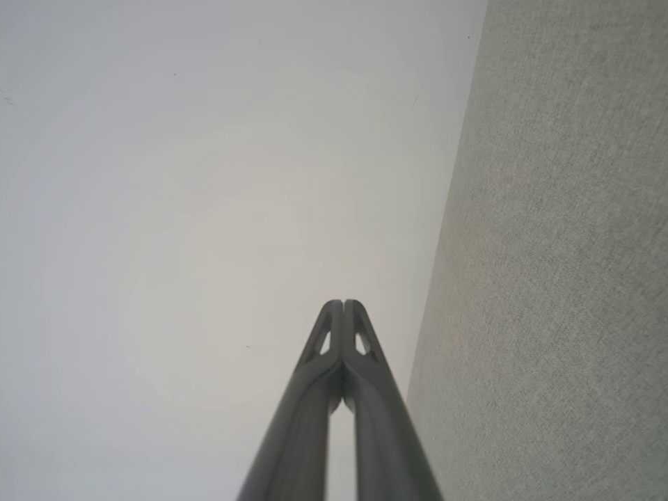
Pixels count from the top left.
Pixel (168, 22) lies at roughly 425 mm from the camera.
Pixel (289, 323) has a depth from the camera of 662 mm.
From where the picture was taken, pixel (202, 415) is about 761 mm away.
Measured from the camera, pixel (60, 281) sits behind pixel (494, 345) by 334 mm.
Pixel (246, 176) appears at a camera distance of 546 mm.
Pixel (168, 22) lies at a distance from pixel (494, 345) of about 515 mm.
